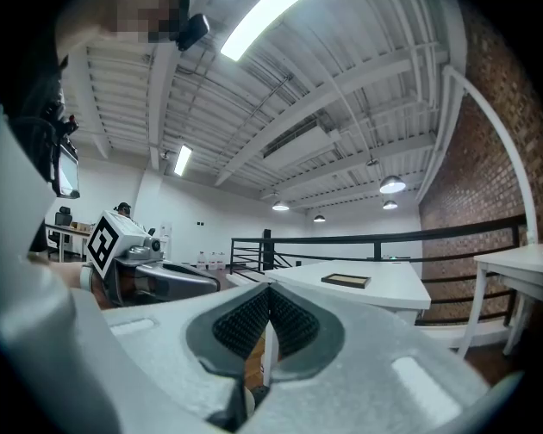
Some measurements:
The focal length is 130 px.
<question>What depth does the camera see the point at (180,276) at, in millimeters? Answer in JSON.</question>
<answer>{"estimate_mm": 122}</answer>
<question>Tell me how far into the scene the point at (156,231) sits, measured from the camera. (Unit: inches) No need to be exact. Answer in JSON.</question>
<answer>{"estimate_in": 114}</answer>
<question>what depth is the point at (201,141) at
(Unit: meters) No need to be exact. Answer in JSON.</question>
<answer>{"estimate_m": 2.55}</answer>
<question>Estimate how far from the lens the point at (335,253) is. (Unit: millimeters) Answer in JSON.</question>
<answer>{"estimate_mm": 5654}</answer>
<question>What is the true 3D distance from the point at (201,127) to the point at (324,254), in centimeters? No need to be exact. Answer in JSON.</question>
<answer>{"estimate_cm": 667}</answer>
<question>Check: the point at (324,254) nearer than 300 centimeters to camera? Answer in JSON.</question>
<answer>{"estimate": false}</answer>
